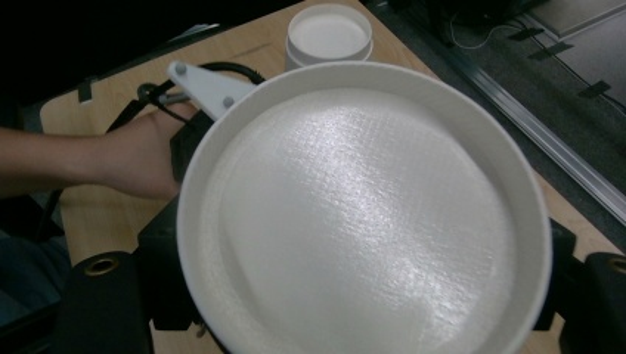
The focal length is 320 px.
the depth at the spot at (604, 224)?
1.038 m.
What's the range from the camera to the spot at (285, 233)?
0.073 m.
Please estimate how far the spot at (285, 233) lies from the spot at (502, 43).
1.726 m.
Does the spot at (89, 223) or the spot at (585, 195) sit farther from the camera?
The spot at (585, 195).
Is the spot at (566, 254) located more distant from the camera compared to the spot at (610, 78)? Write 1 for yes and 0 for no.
0
